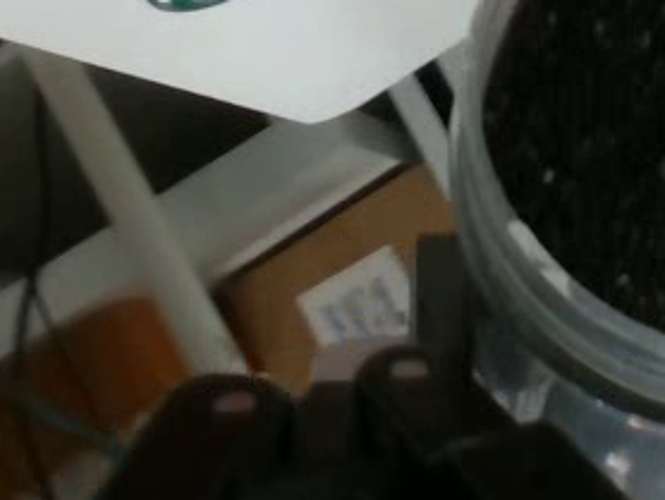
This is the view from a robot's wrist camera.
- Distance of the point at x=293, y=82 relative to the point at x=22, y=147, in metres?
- About 0.765 m.
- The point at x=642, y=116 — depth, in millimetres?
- About 183 mm.
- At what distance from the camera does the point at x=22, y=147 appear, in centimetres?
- About 141.8 cm.
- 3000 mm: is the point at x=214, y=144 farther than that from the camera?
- Nope.
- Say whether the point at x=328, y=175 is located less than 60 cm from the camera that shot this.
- Nope.
